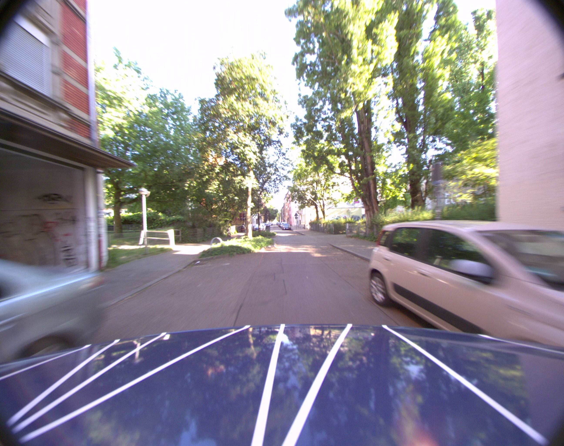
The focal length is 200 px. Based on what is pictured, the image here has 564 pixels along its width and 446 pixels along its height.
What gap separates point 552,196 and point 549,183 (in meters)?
0.29

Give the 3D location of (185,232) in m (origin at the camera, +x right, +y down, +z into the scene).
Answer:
(-7.56, 0.52, 15.39)

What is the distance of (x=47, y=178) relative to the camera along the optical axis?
20.0 feet

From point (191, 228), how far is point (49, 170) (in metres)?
11.0

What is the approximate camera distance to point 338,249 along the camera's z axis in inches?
442

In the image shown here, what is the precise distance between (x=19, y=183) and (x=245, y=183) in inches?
330

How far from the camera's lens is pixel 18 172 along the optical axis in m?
6.05

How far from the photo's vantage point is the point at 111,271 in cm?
690

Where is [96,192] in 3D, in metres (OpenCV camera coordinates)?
(-6.19, -1.08, 6.57)

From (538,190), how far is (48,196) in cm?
1317

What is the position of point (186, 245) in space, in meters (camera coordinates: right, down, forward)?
(-7.36, 1.54, 15.08)

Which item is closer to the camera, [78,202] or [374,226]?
[78,202]

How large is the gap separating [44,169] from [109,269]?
358 centimetres

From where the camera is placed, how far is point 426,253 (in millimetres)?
2624

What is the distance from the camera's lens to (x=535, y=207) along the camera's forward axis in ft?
14.9

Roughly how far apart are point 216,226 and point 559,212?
21110mm

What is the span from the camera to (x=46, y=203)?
20.0 feet

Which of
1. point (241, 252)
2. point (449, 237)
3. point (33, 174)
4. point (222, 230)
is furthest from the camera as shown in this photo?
point (222, 230)

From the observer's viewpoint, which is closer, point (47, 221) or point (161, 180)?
point (47, 221)

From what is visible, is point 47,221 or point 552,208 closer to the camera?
point 552,208

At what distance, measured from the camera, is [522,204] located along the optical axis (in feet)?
15.7

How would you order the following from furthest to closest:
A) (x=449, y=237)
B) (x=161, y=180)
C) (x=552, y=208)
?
(x=161, y=180) > (x=552, y=208) > (x=449, y=237)

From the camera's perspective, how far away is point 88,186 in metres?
6.36
